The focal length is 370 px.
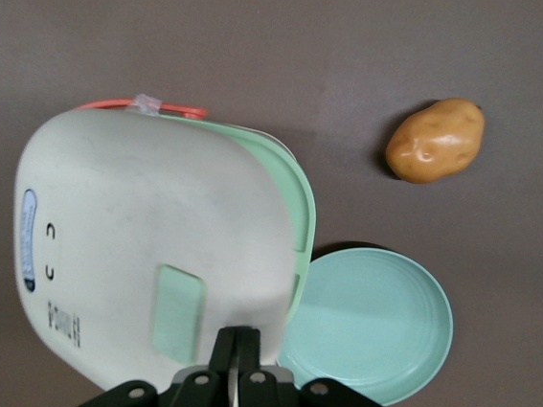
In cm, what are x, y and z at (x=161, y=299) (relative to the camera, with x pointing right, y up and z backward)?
(-4.8, -4.2, -16.0)

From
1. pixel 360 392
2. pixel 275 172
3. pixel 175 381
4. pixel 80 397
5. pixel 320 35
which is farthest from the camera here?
pixel 80 397

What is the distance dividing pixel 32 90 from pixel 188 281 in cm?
36.1

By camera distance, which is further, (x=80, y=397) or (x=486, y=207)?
(x=80, y=397)

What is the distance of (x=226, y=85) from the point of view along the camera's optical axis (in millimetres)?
380

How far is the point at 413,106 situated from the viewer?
1.227 ft

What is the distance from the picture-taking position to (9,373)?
46.4 cm

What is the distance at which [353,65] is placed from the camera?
37.0 centimetres

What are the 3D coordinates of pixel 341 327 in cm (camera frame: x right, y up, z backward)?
(8.0, -14.2, -42.0)

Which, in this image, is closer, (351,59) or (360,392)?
(351,59)

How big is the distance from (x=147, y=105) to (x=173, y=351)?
150mm

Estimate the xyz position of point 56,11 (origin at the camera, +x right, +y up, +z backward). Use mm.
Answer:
(-219, 196, -375)

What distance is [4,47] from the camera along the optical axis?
1.262 ft

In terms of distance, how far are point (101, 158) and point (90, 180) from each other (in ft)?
0.041

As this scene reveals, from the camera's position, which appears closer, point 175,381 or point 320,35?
point 175,381

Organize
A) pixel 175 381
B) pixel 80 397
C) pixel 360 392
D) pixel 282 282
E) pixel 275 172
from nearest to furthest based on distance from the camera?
pixel 175 381 → pixel 282 282 → pixel 275 172 → pixel 360 392 → pixel 80 397

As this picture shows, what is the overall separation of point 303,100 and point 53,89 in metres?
0.266

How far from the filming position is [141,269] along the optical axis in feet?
0.541

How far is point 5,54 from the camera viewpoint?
38.6 cm

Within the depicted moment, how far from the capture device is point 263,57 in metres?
0.373

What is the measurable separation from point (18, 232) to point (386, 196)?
1.070 ft

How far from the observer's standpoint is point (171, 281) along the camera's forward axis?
6.13 inches

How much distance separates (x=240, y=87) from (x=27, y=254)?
251 millimetres
